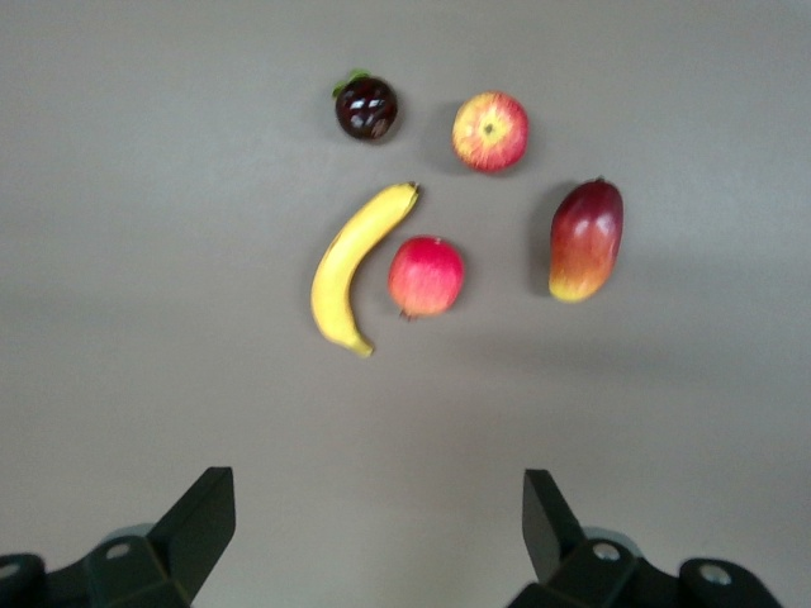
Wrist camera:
Please report the up or down distance, in the wrist camera image, between the gripper's pointing line and the dark round fruit at 368,100. Give it in cm. 23.0 cm up
Please report the up or down distance, in the wrist camera image, between the gripper's pointing line and the pinkish-red fruit at 426,272. Give it in cm. 7.0 cm up
Please report the up or down distance, in the wrist camera image, between the gripper's pointing line and the banana. Give it in cm. 13.6 cm up
Please report the up or down distance, in the wrist camera image, between the gripper's pointing line and the apple at 491,126. Give it in cm. 20.3 cm up
Where is the pinkish-red fruit at 426,272 left-right relative to the gripper fingers, and how far? Give it in cm. 2.6 cm right
The apple at 491,126 left of the gripper? (Y/N) N
For the dark round fruit at 368,100, what's the left/right correction for the gripper? Give it in cm. 2.9 cm left
What's the approach-axis offset to the dark round fruit at 368,100 from the fingertips? Give it in cm. ~31.3 cm
